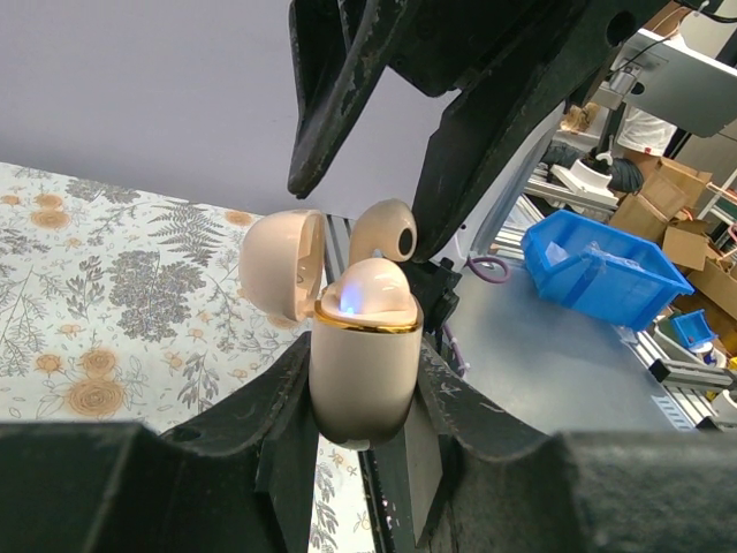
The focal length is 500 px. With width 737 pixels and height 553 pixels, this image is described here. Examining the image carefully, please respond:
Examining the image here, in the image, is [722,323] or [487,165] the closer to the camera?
[487,165]

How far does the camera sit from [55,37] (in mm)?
610

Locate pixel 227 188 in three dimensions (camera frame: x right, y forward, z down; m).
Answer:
(-0.220, 0.772, -0.137)

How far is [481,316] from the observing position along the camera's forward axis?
73.7cm

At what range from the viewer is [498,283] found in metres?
0.84

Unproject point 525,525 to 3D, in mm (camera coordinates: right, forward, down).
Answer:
(14, 42, 22)

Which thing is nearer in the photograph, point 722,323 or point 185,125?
point 185,125

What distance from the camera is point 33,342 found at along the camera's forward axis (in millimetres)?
444

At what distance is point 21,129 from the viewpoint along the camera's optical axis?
2.168 feet

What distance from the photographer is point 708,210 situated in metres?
3.71

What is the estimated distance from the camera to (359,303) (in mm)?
93

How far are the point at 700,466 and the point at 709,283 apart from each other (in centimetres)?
383.9

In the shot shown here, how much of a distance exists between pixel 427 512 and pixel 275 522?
25mm

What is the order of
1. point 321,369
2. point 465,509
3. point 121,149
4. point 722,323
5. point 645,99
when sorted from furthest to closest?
point 722,323 → point 645,99 → point 121,149 → point 321,369 → point 465,509

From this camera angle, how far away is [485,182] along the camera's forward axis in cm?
13.0

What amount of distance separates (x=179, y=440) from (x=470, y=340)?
24.96 inches

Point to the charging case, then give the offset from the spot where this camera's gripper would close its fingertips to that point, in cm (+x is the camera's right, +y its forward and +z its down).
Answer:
(363, 380), offset (0.1, -5.8, -0.1)
